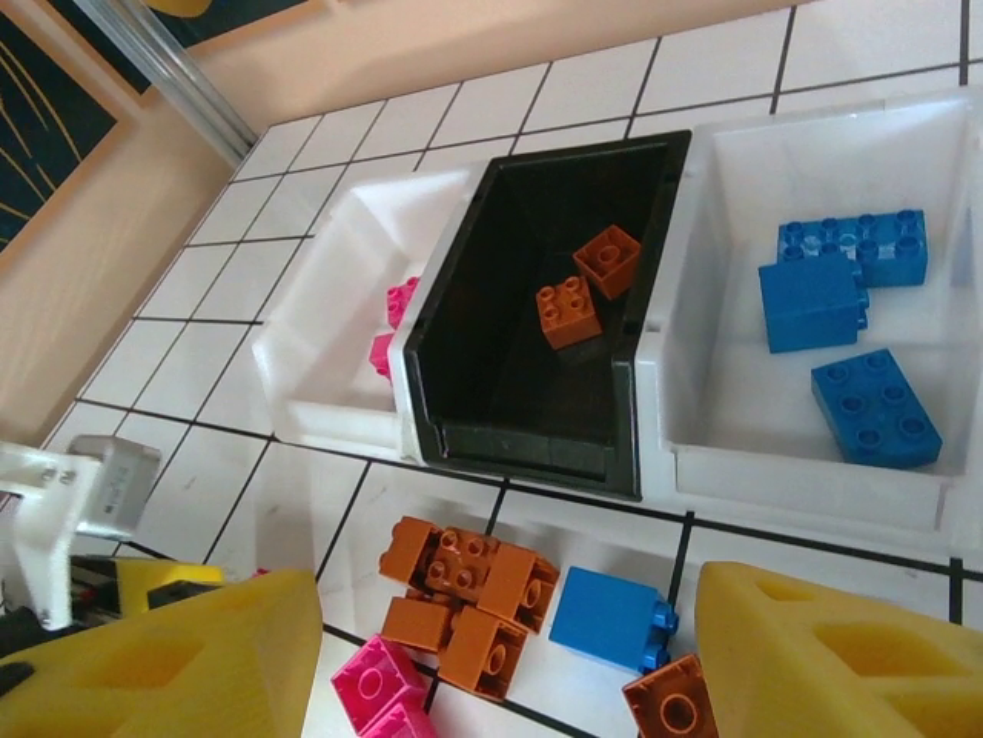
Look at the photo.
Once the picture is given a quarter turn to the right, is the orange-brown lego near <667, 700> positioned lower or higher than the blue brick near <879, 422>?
Higher
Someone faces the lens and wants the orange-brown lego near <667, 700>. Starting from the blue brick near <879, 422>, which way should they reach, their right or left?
Right
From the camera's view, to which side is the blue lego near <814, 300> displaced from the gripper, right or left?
Right
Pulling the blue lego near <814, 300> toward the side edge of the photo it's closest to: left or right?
Right
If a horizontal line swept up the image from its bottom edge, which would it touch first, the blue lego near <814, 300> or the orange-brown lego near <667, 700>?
The orange-brown lego
